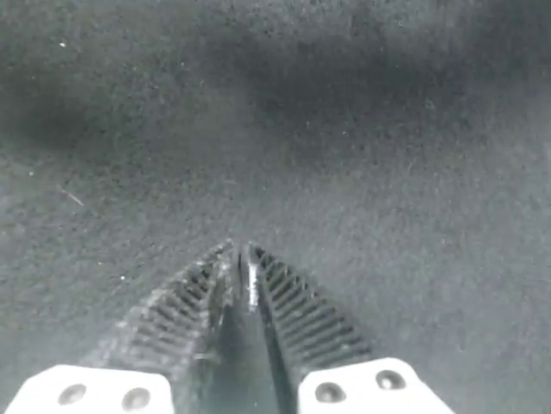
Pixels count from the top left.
[request] What depth would a depth sensor at the camera report for the surface at (479,188) in metres? A rough figure will do. Tell me briefly.
[reply] Around 0.17 metres.
[request] Give me the range from the camera to the surface at (319,382). Give it in metres. A rough figure will do. Tell me briefly.
[reply] Estimated at 0.08 metres.
[request] How far is the surface at (220,148) from where the picture was taken in metres? A rough figure will do. Tell me briefly.
[reply] About 0.14 metres from the camera.
[request] What is the distance between the camera and the surface at (102,247) in metres? A rough figure will do. Tell me briefly.
[reply] That's 0.13 metres.
[request] Report the depth value at the surface at (328,181). Give it in metres. A rough figure will do. Tell me briefly.
[reply] The camera is 0.15 metres from the surface at (328,181).
[request] Estimate the camera's range to the surface at (377,122). Give it in metres. A rough figure will do. Tell me briefly.
[reply] Maybe 0.16 metres.
[request] From where this photo was taken, how far away is the surface at (55,322) in metres? A rough figure will do. Tell me briefly.
[reply] About 0.12 metres from the camera.
